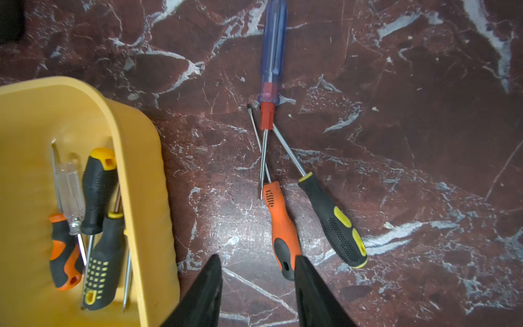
[request] Suppose a half-photo thumbnail must include the screwdriver near <344, 239>. Which half, left or right, should it show?
[reply] right
[request] Suppose a hand presses on the camera-view right side of the screwdriver near <344, 239> and shoves it sideways; will the screwdriver near <344, 239> go toward the gripper or away from the gripper?
[reply] toward the gripper
[request] Should a rope on the yellow tray near <49, 108> be pulled rightwards to centre it in the frame?
[reply] yes
